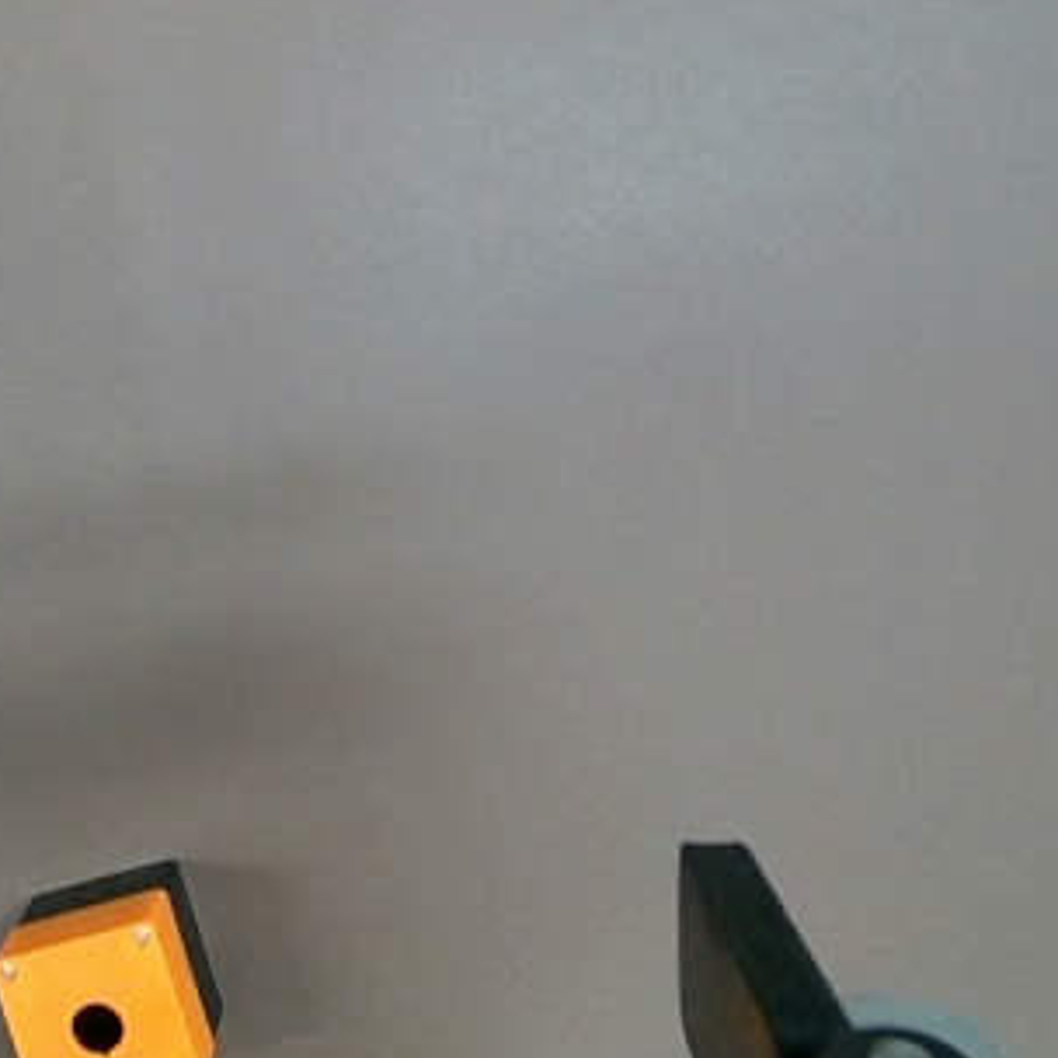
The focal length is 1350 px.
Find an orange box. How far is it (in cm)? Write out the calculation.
Location: (106, 997)
Endpoints: (4, 1028), (206, 974)
Size in pixels = √((206 - 4)² + (1028 - 974)²) = 209 px
True size ≈ 8.4 cm
Depth = focal length × true size / size in pixels = 1350 × 8.4 / 209 = 54.3 cm
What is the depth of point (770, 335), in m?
0.586
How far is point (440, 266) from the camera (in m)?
0.587
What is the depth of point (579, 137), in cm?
58.1
